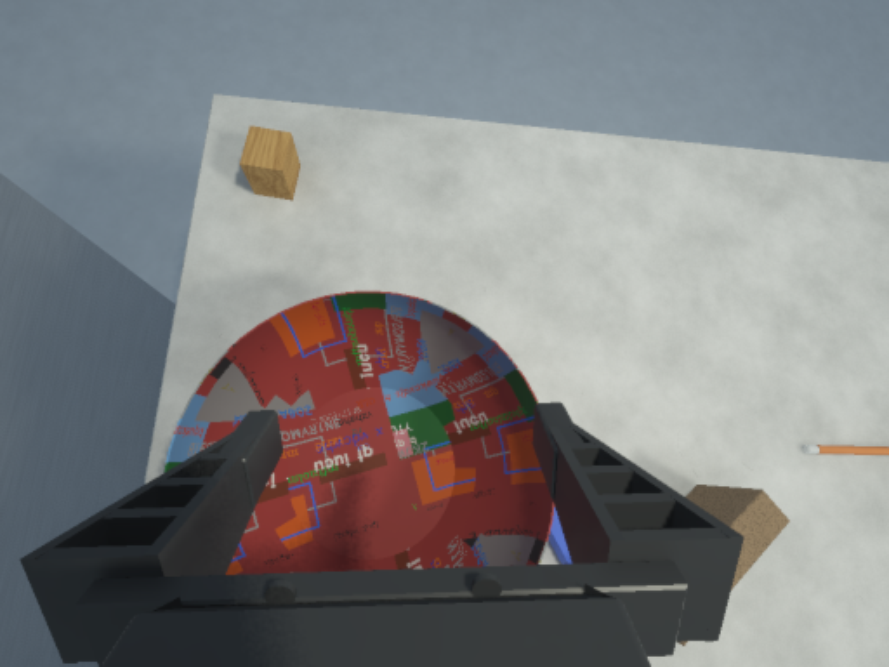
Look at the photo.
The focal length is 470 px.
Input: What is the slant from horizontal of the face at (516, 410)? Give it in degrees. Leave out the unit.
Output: 77
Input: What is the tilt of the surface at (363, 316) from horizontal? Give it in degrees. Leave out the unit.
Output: 76
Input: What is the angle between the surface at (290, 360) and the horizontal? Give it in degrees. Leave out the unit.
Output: 64
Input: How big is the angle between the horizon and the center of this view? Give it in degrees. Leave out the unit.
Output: 73
